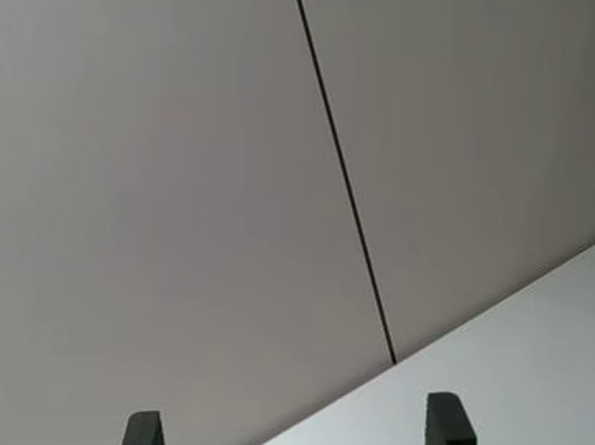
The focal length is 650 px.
The range from the camera to the spot at (41, 225) is 0.446 metres.
In camera coordinates, the spot at (35, 66) has a depth of 0.427 metres.
A straight line from the spot at (22, 344) to the spot at (35, 66) would be 0.195 metres long.
In this image, the depth of the spot at (41, 442) is roughly 0.469 metres.
